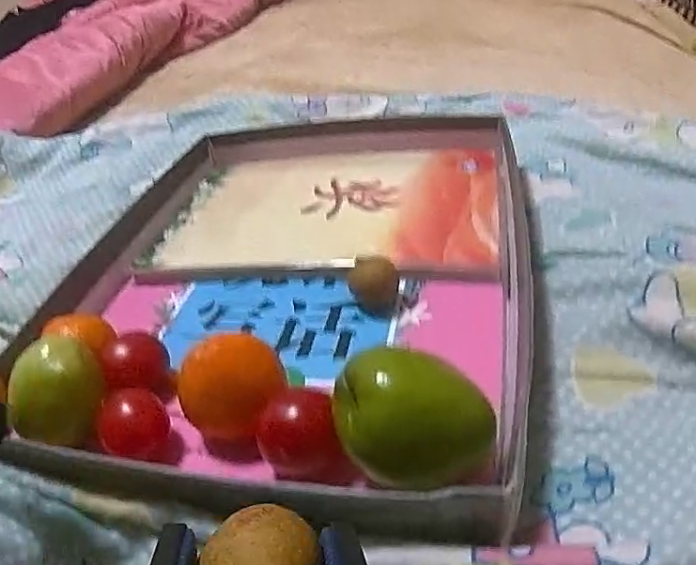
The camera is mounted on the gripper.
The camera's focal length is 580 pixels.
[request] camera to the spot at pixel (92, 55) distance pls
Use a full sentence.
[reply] From where the picture was taken, the spot at pixel (92, 55) is about 28.5 in away.
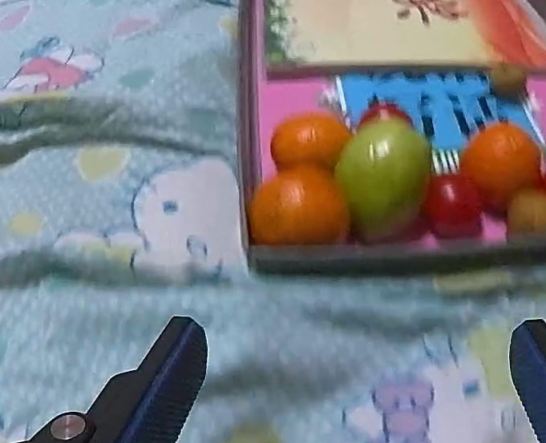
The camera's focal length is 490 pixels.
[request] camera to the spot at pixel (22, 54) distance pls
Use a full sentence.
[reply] From where the picture was taken, the spot at pixel (22, 54) is about 11.6 in away.
